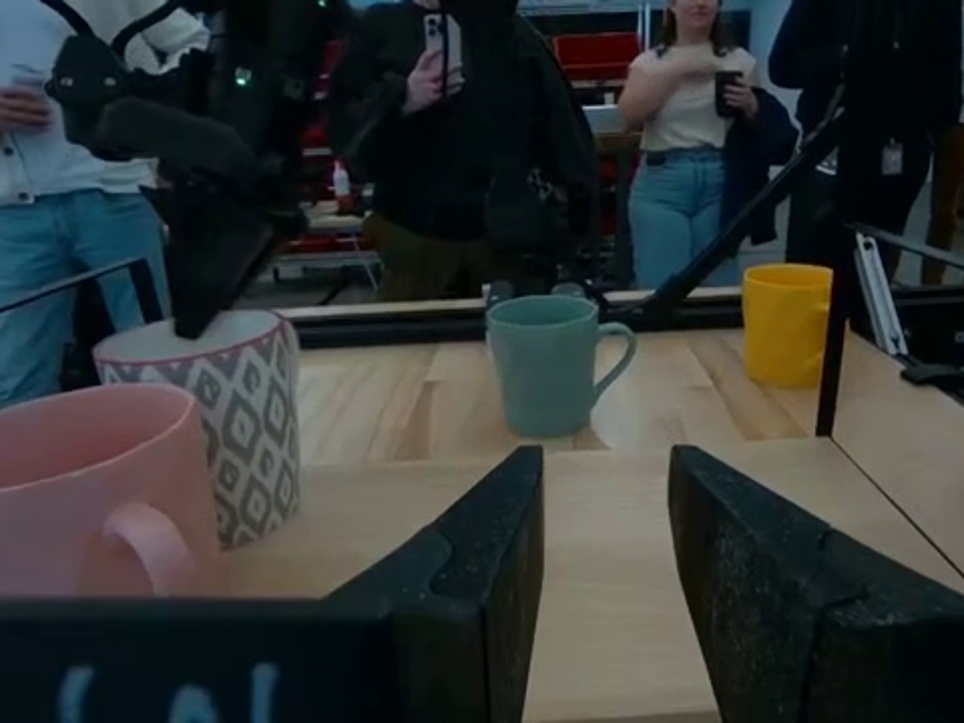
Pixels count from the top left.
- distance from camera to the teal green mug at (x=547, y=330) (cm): 48.2
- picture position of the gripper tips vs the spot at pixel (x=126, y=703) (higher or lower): higher
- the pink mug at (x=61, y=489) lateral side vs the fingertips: left
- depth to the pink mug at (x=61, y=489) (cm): 21.0
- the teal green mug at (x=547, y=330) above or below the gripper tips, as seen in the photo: above
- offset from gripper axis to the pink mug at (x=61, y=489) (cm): left 17.3, then down 5.4
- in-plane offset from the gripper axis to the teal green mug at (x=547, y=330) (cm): left 2.1, then down 8.3
